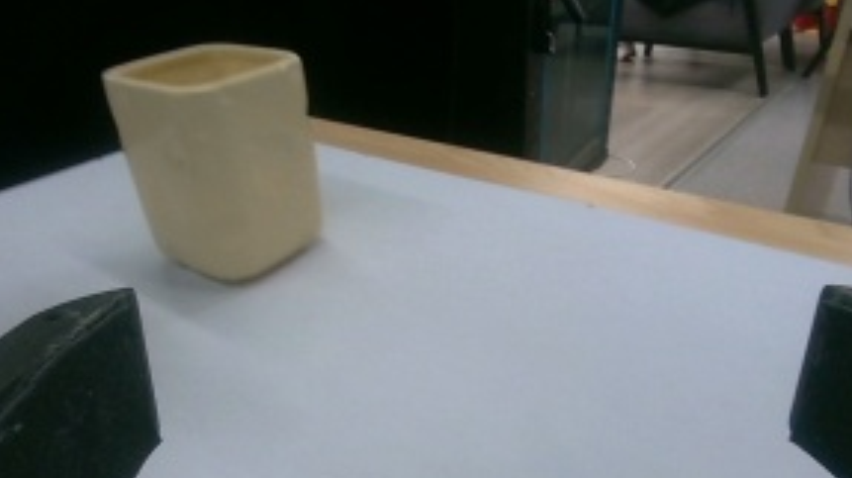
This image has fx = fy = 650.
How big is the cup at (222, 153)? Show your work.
Real size ≈ 14.0 cm
Opposite edges: (196, 48), (252, 273)
Size in pixels = √((252 − 196)² + (273 − 48)²) = 232 px
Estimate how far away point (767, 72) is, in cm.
328.8
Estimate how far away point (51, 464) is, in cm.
6.5
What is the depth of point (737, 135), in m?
2.565
